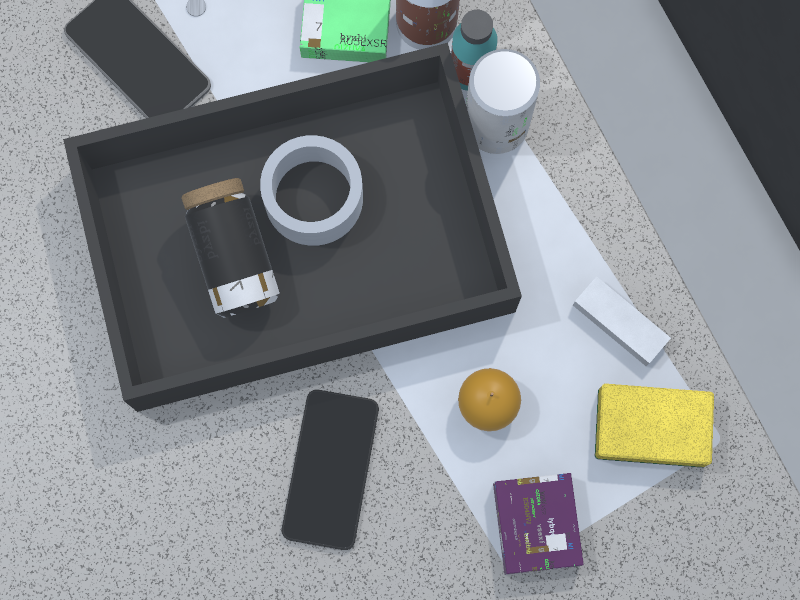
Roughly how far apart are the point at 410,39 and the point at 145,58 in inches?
10.59

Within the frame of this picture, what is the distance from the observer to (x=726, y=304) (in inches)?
83.59

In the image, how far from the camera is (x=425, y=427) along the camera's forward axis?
142.2 cm

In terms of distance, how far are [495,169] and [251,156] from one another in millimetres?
245

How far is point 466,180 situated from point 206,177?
25.9 cm

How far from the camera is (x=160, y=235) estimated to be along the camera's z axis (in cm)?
145.8

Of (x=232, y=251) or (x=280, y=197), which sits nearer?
(x=232, y=251)

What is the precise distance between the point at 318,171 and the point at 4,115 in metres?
0.323

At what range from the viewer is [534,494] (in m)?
1.380

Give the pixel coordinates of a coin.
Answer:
(196,7)

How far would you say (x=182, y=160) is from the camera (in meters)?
1.475

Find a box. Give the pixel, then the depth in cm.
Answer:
(538, 523), 137.4 cm

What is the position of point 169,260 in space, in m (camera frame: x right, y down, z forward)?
(-0.227, -0.039, 1.453)

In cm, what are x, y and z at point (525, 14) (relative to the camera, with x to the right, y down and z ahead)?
(12.9, -29.3, 151.3)

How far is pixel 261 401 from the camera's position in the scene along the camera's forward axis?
1.427m

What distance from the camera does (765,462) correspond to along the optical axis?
141.6cm

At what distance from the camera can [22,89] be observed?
1494mm
